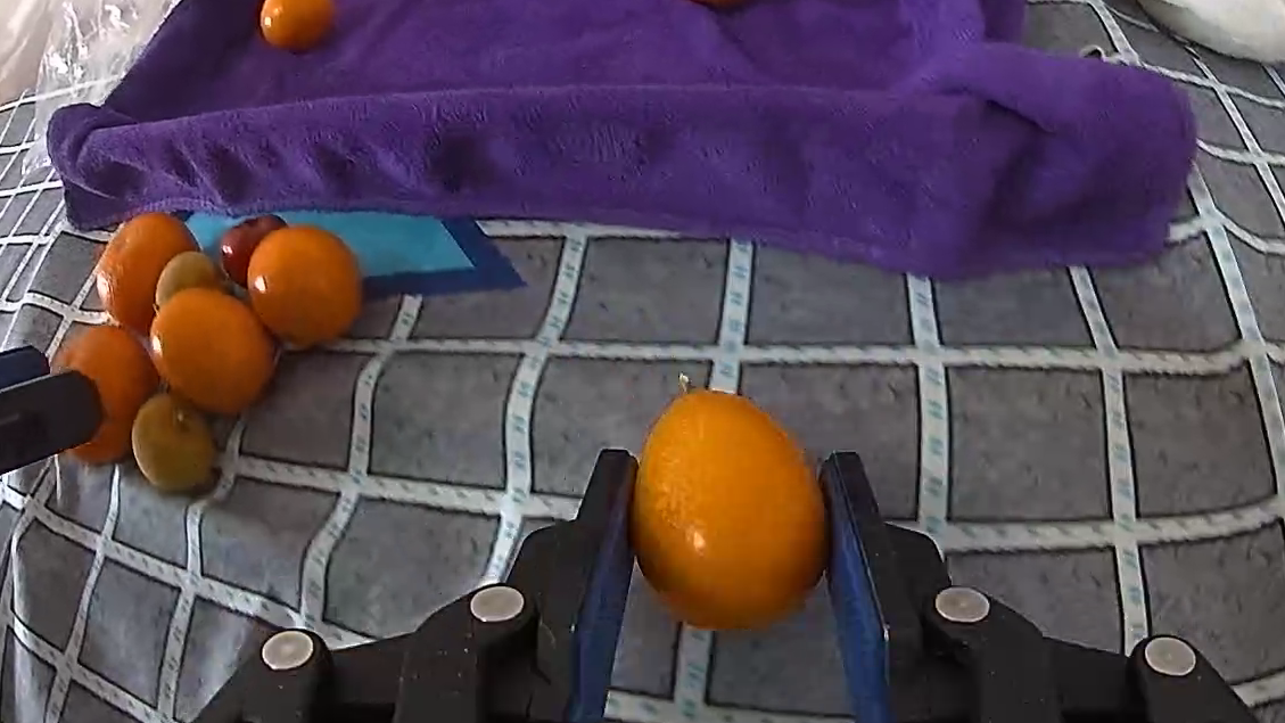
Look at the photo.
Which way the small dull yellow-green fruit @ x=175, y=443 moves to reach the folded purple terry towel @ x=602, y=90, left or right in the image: right.
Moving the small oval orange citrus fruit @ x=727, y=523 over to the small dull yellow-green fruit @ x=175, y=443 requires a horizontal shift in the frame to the left.
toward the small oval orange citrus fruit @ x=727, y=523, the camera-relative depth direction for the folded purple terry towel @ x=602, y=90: closer
